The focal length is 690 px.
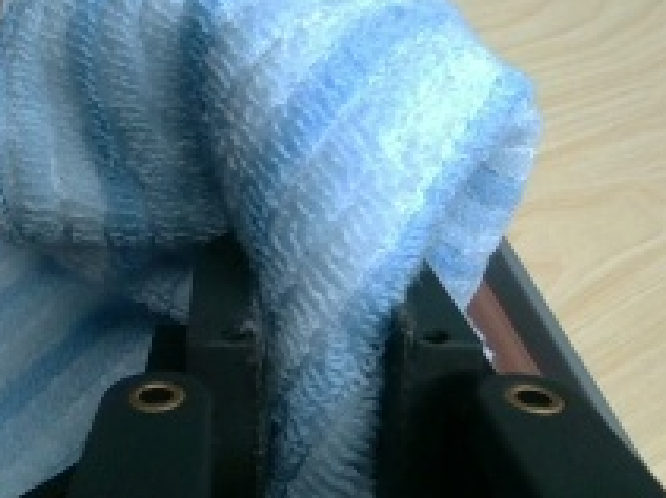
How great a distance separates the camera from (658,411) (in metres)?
0.312

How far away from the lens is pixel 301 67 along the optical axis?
0.296ft

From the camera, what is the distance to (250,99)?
0.089 m

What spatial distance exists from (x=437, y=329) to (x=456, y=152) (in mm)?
25

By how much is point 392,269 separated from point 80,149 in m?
0.052

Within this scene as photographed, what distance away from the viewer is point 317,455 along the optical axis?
0.273ft

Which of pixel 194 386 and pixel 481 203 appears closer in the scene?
pixel 194 386

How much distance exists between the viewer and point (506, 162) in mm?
113

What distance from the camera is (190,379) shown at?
7.1cm

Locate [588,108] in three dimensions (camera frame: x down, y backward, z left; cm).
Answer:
(-7.6, -38.9, -13.6)

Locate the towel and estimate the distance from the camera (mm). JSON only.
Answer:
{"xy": [317, 184], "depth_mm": 87}

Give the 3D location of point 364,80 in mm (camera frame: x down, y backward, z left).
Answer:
(-22, -92, -4)

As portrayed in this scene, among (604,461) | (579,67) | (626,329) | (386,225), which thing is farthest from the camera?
(579,67)

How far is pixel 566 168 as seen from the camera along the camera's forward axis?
1.184ft

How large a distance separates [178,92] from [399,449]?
0.056m

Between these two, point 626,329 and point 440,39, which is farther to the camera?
point 626,329

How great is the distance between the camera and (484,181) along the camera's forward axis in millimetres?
115
